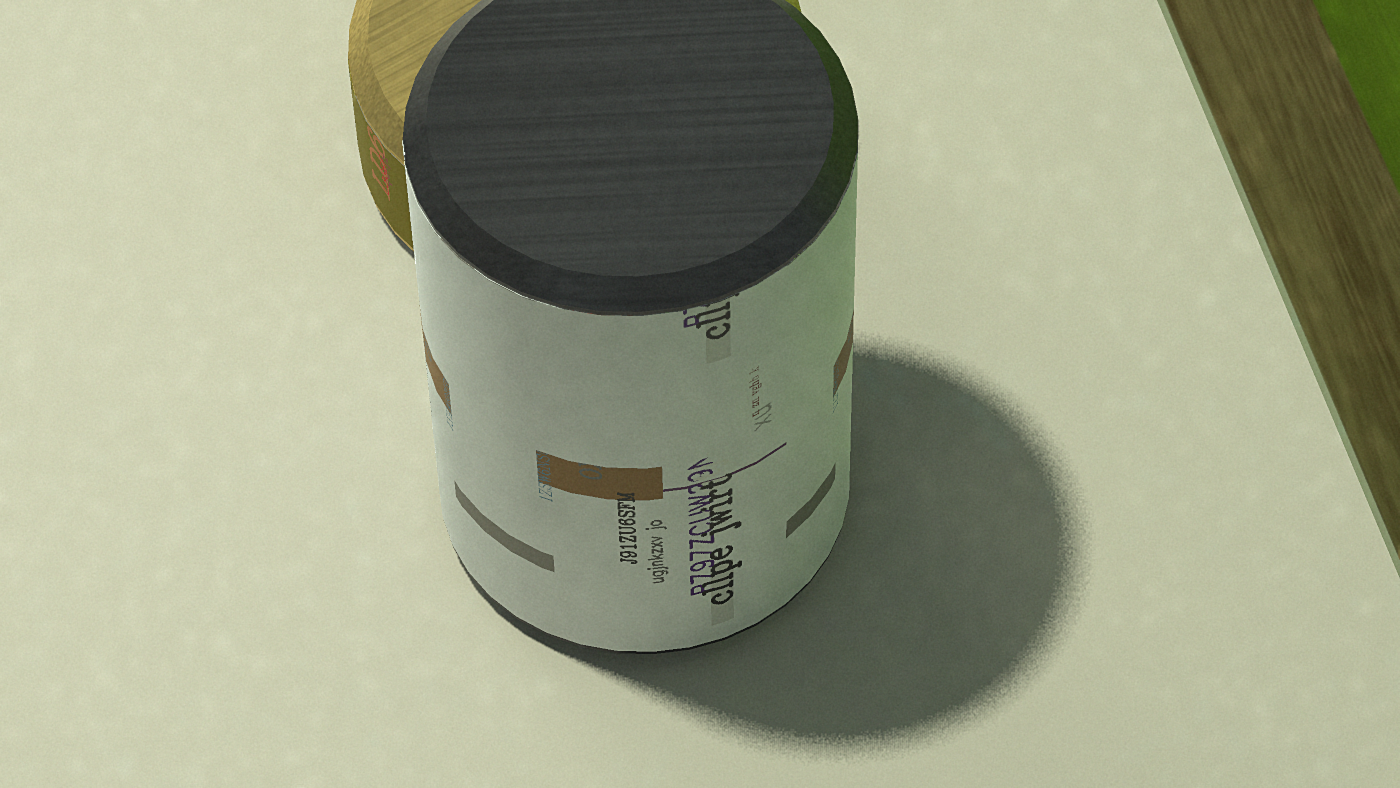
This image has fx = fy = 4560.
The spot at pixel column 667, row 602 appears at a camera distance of 789 mm.
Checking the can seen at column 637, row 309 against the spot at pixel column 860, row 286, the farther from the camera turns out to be the spot at pixel column 860, row 286.
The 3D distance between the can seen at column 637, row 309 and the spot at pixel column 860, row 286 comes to 140 mm.
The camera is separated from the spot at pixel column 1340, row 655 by 805 mm.
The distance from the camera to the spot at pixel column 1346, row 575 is 815 mm.
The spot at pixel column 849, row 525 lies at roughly 823 mm from the camera.
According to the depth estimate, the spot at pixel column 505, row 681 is 804 mm from the camera.
